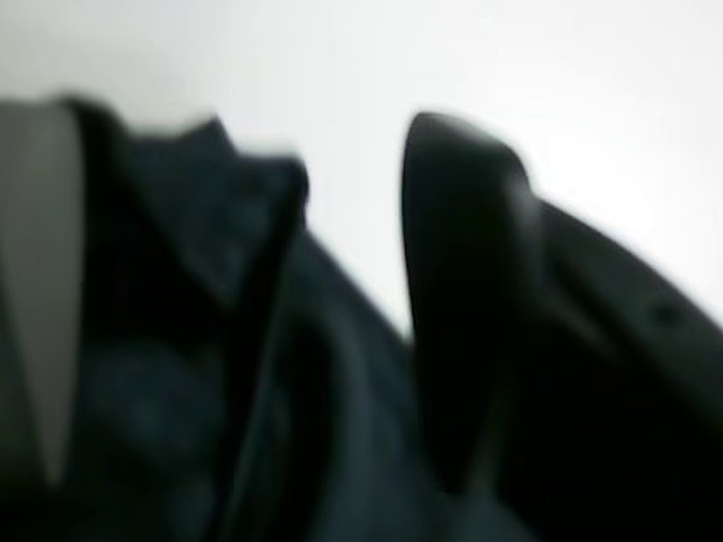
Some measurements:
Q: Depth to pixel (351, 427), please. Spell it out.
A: twenty centimetres
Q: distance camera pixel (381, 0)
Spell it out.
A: twenty-eight centimetres
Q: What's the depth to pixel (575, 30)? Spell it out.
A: twenty-nine centimetres
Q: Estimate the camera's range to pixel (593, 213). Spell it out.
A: twenty-six centimetres
